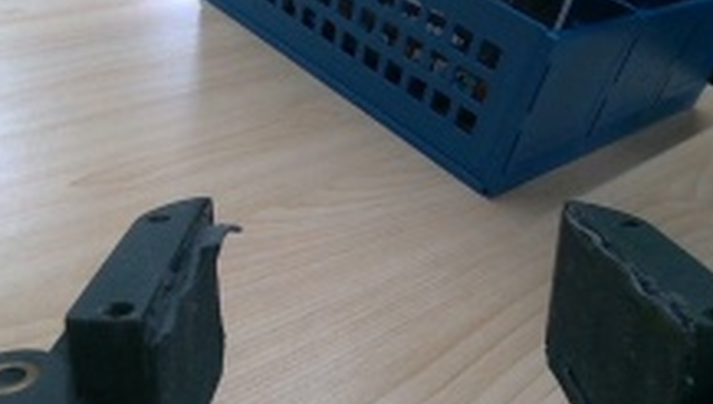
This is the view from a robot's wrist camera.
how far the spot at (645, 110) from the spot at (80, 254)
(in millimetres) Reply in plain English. The distance from the spot at (645, 110) to the spot at (80, 254) is 345 millimeters.
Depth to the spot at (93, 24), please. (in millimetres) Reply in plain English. The camera sees the spot at (93, 24) at a depth of 426 millimeters.
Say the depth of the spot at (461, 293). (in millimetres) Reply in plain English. The spot at (461, 293) has a depth from the camera of 301 millimeters.
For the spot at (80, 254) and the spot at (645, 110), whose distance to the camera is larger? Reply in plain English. Between the spot at (645, 110) and the spot at (80, 254), the one that lies farther from the camera is the spot at (645, 110).
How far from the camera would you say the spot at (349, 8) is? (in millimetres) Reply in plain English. In camera coordinates, the spot at (349, 8) has a depth of 405 millimeters.
